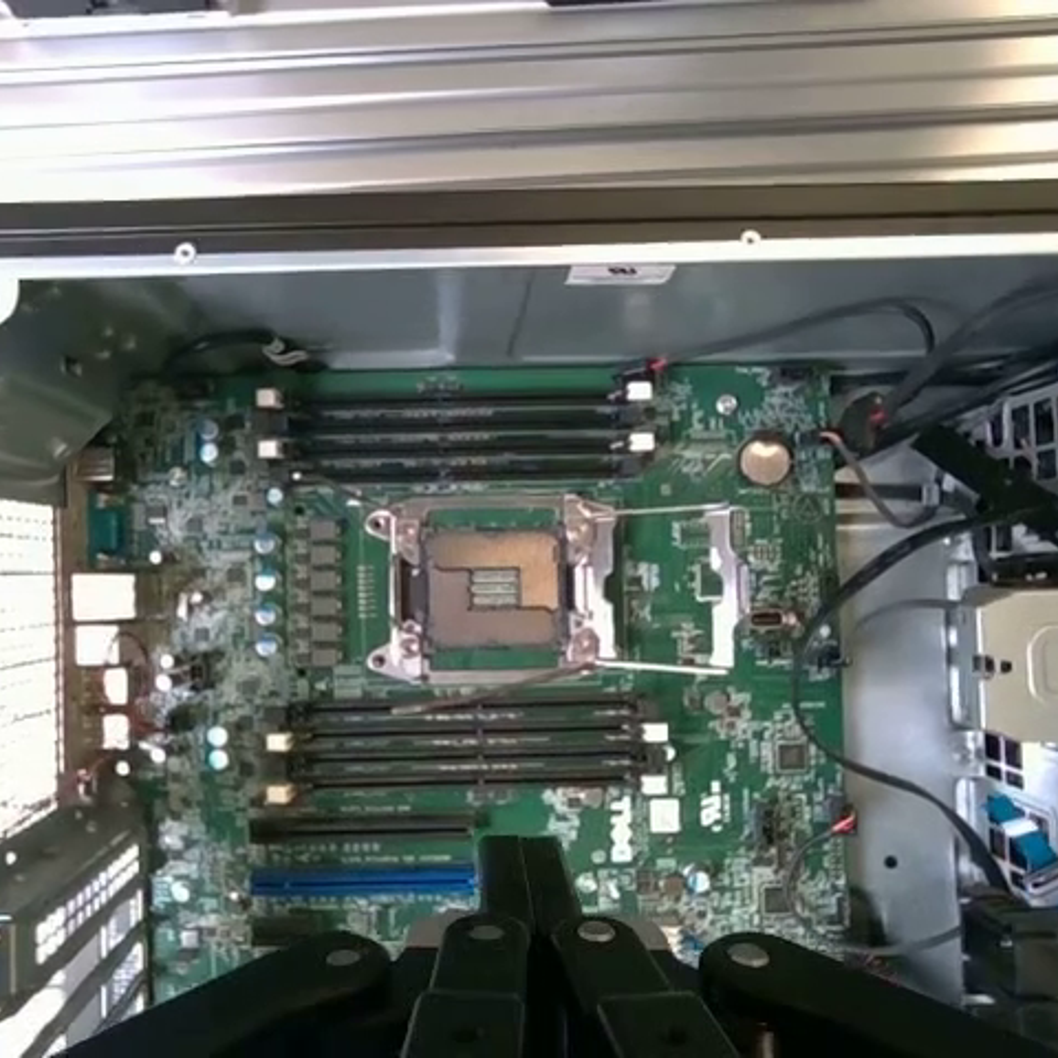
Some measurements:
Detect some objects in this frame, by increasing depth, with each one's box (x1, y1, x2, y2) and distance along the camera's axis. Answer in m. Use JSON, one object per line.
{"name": "black cable", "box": [674, 298, 937, 361], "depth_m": 0.261}
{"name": "blue expansion slot", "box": [251, 864, 476, 897], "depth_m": 0.346}
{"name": "black RAM slot", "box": [249, 813, 476, 846], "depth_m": 0.347}
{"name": "black RAM slot", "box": [295, 732, 637, 763], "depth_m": 0.353}
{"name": "black RAM slot", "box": [291, 692, 641, 723], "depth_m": 0.353}
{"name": "black RAM slot", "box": [293, 456, 644, 485], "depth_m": 0.357}
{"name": "green circuit board", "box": [88, 366, 840, 998], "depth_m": 0.358}
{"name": "black RAM slot", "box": [289, 392, 626, 419], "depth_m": 0.358}
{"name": "black RAM slot", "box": [291, 432, 622, 463], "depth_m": 0.359}

